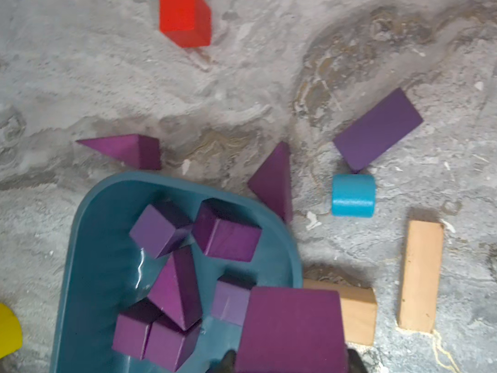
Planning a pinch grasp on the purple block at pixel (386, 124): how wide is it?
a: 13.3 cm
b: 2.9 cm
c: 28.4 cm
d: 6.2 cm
b: 2.9 cm
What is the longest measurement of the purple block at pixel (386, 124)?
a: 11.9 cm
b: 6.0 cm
b: 6.0 cm
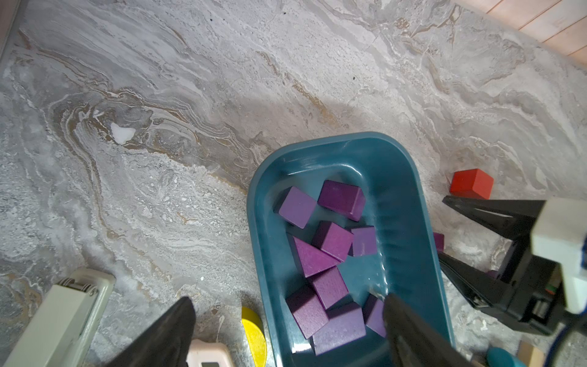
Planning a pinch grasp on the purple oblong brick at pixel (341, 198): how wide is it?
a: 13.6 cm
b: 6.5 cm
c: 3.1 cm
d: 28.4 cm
c: 3.1 cm
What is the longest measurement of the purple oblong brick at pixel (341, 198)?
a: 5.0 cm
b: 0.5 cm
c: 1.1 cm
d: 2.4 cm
a: 5.0 cm
